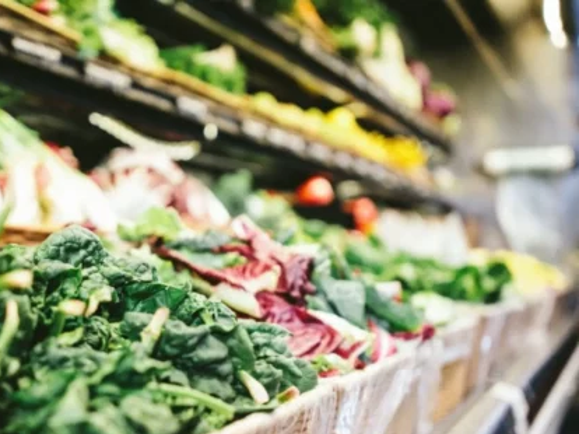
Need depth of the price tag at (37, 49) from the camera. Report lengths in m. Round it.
In camera coordinates, the price tag at (37, 49) has a depth of 1.41m.
